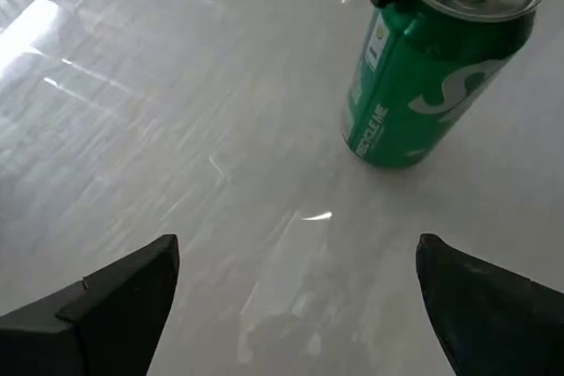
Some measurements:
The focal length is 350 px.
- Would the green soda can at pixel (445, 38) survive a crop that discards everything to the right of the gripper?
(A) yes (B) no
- (B) no
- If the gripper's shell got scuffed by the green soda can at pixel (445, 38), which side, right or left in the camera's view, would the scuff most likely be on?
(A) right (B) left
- (A) right
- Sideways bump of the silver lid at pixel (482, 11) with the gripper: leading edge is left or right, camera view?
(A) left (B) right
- (B) right
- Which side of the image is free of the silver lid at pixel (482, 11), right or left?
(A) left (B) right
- (A) left
